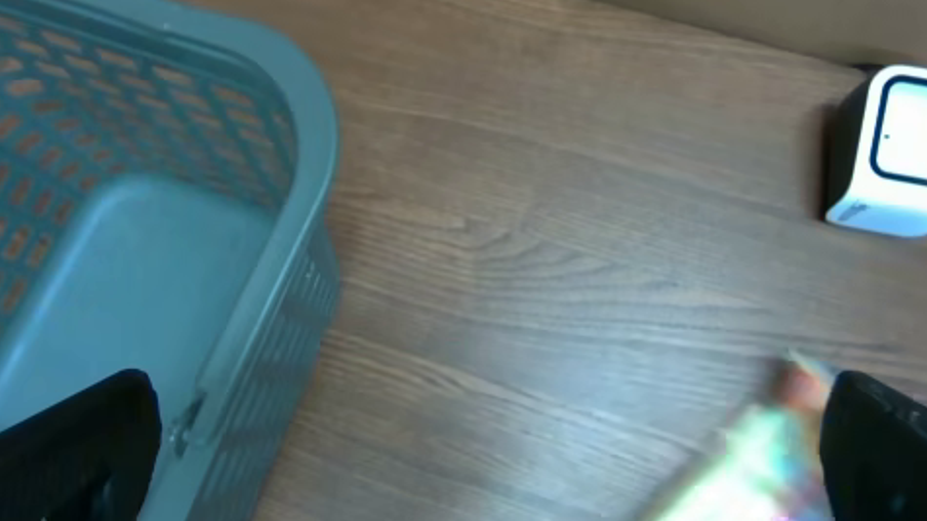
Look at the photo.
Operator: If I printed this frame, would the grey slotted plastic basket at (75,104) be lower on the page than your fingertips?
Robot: No
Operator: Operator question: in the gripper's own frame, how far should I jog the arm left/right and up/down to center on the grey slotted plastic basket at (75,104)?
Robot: Left by 27.4 centimetres / down by 6.8 centimetres
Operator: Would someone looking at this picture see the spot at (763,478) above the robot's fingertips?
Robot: No
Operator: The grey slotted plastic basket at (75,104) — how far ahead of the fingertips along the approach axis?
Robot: 33.5 centimetres
